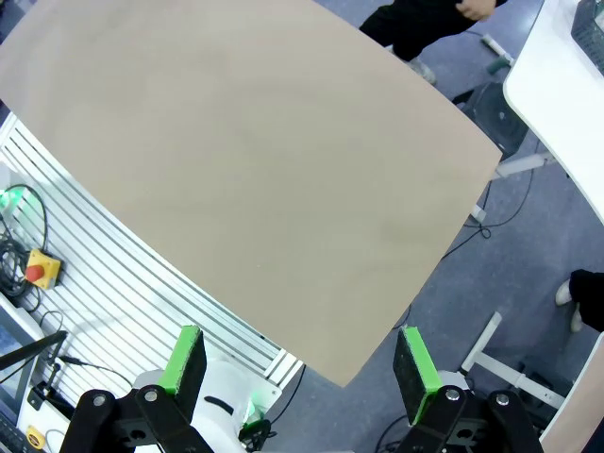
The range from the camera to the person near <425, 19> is 90 cm.
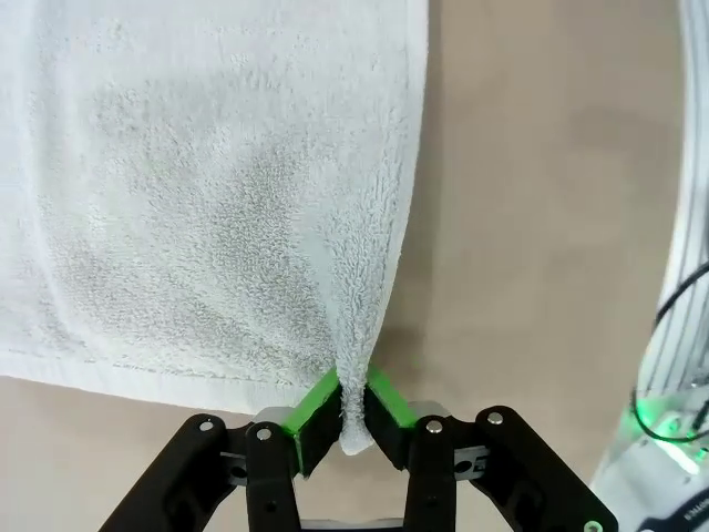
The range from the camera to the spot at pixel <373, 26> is 12 cm.
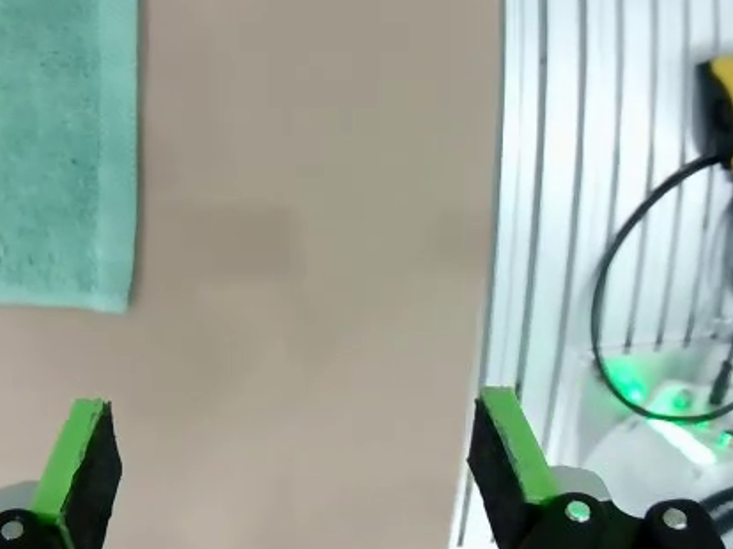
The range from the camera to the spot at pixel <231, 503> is 31 cm.
